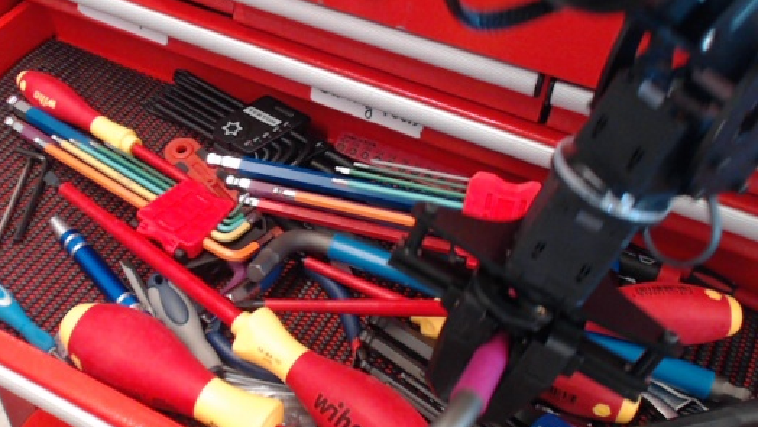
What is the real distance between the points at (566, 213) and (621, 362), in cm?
6.8
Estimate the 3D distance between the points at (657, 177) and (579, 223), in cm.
2.9
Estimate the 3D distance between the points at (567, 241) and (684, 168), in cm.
4.3
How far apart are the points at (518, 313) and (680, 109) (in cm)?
9.7
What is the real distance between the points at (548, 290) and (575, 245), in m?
0.02
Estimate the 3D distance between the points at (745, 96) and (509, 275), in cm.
9.6
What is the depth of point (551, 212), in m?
0.28
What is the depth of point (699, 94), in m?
0.27
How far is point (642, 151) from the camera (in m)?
0.26
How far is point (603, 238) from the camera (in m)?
0.28
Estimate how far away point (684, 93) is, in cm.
26.2
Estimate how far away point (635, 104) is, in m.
0.26
